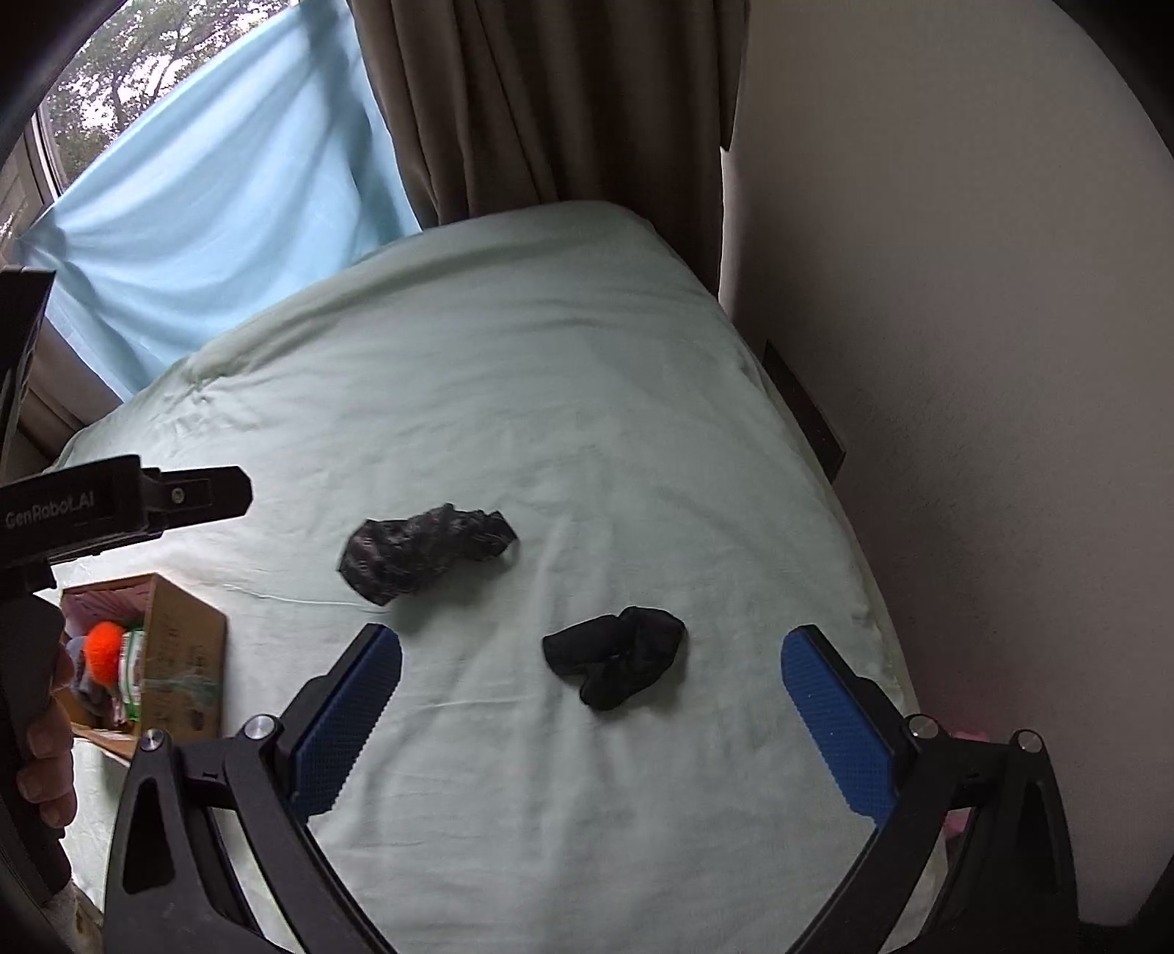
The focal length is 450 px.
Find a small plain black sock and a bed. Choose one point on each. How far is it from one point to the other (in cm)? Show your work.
Small plain black sock: pixel (621, 654), depth: about 25.7 cm
Bed: pixel (551, 382), depth: about 41.3 cm
Offset in the image plane: about 20.9 cm
Depth offset = 41.3 - 25.7 = 15.6 cm
Distance = sqrt(offset in the image plane^2 + depth offset^2) = sqrt(20.9^2 + 15.6^2) = 26.1 cm
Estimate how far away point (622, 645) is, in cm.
25.8
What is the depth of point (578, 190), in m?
0.649
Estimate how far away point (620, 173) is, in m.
0.637
